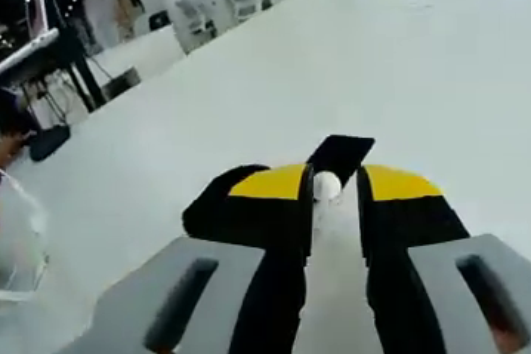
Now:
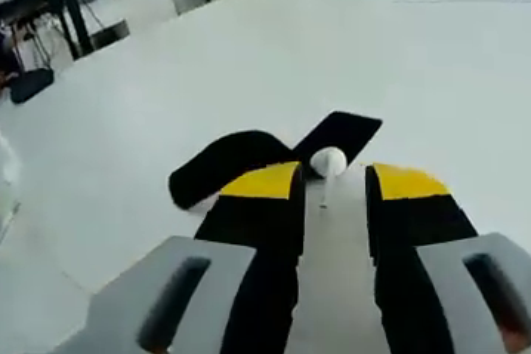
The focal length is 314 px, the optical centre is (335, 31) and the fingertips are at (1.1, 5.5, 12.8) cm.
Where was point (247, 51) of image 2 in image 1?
[250, 82]
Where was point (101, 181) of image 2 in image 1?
[124, 223]
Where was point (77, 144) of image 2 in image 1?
[99, 192]
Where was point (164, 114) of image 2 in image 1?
[177, 154]
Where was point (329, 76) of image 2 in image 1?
[326, 98]
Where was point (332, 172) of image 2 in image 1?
[325, 196]
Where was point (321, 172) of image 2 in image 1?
[316, 196]
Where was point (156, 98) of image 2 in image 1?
[168, 140]
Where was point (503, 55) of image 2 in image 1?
[494, 49]
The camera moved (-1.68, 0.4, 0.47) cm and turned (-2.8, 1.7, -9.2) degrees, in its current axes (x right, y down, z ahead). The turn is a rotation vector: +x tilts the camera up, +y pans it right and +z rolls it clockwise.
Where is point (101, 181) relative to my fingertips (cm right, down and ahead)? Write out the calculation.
Same point in image 1: (124, 223)
Lens distortion: too large to triangulate
Estimated depth ≈ 14.5 cm
Right of the camera ≈ -15.3 cm
Down from the camera ≈ 9.8 cm
Offset = (right, down, depth) - fingertips = (-15.3, 9.8, 14.5) - (1.1, 5.5, 12.8) = (-16.4, 4.3, 1.7) cm
Between the fingers? no
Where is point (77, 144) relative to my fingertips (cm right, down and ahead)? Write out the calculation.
Same point in image 1: (99, 192)
Lens distortion: too large to triangulate
Estimated depth ≈ 18.7 cm
Right of the camera ≈ -22.0 cm
Down from the camera ≈ 9.7 cm
Offset = (right, down, depth) - fingertips = (-22.0, 9.7, 18.7) - (1.1, 5.5, 12.8) = (-23.1, 4.2, 5.9) cm
Between the fingers? no
